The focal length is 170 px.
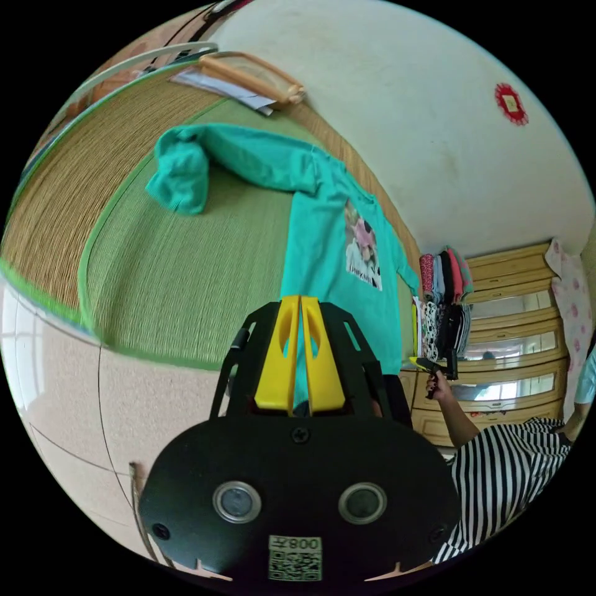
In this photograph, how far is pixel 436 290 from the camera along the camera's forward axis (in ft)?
3.272

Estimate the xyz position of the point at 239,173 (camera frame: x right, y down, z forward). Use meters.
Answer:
(-0.097, -0.208, 0.224)

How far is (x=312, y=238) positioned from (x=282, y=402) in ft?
0.958

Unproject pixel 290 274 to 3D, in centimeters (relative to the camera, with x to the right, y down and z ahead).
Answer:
(-1.4, -4.5, 26.7)

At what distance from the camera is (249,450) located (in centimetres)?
4.1

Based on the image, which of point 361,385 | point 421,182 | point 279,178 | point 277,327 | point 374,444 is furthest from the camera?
point 421,182

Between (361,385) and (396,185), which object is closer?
(361,385)

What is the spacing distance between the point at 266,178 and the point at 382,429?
34.1 cm

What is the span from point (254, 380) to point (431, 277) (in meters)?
1.355

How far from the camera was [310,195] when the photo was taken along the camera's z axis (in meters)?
0.325

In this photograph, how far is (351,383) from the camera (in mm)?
68

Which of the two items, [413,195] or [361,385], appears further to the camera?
[413,195]

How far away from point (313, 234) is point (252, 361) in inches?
11.17

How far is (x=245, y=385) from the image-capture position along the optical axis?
6.6 centimetres

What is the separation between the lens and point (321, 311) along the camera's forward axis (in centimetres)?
10.6

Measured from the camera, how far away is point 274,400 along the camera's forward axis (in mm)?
62

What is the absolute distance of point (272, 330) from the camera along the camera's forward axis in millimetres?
92

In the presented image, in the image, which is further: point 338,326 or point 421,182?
point 421,182

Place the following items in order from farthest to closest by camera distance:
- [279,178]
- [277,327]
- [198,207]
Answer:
1. [279,178]
2. [198,207]
3. [277,327]

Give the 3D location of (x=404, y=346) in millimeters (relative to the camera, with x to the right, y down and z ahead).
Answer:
(451, 183, 663)

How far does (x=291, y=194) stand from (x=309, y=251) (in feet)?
0.419

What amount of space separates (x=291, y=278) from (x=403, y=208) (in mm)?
1152

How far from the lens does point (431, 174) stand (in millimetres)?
635
